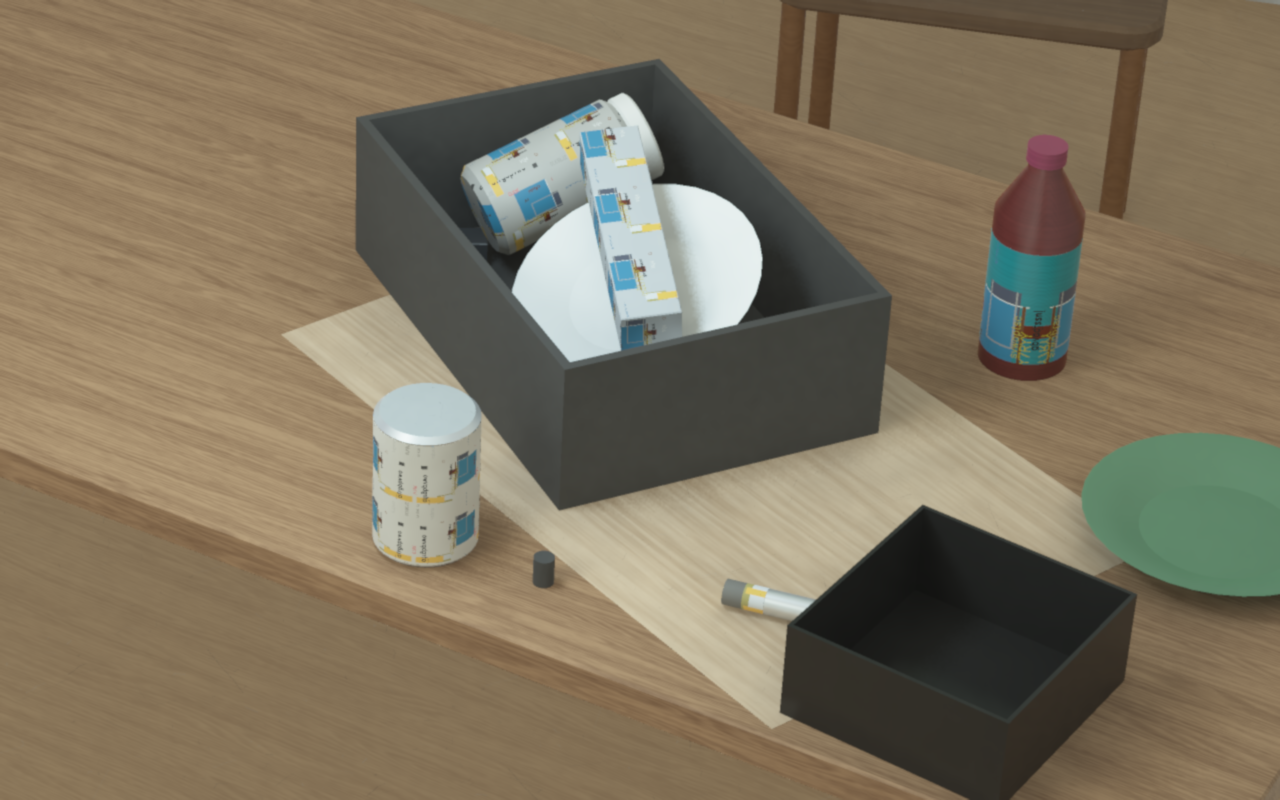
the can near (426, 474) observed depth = 2.5 m
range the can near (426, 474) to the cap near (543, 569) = 0.1 m
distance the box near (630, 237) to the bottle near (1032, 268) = 0.3 m
